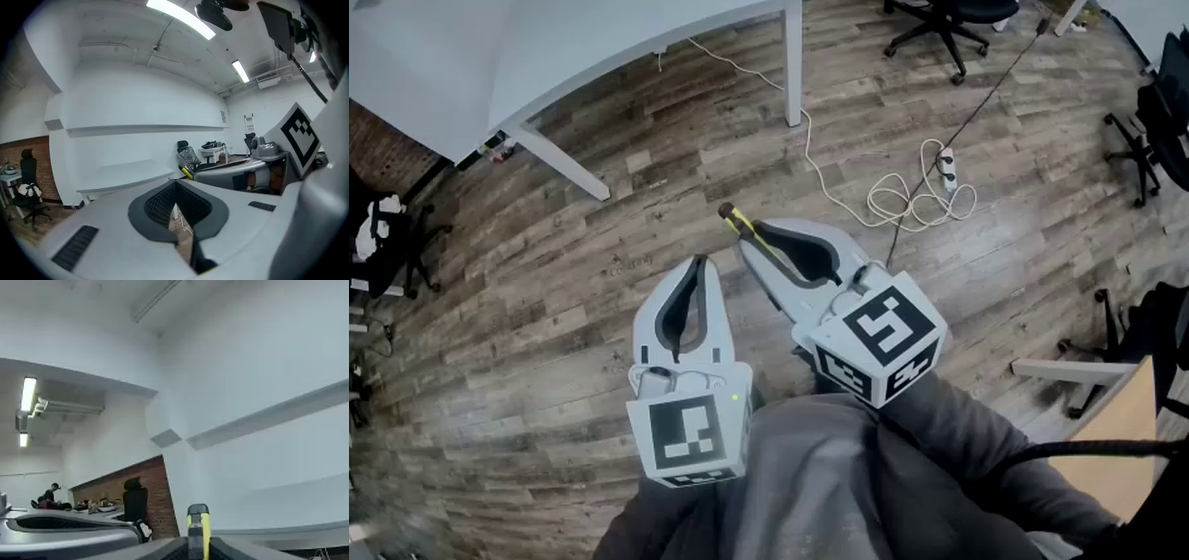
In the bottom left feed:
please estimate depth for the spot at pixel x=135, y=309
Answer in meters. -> about 2.350 meters
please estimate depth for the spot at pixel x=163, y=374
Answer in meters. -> about 2.447 meters
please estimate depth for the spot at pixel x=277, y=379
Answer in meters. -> about 1.441 meters
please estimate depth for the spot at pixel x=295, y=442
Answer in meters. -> about 1.391 meters
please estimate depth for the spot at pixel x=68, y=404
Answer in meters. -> about 3.504 meters
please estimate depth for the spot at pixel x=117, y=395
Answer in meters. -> about 3.520 meters
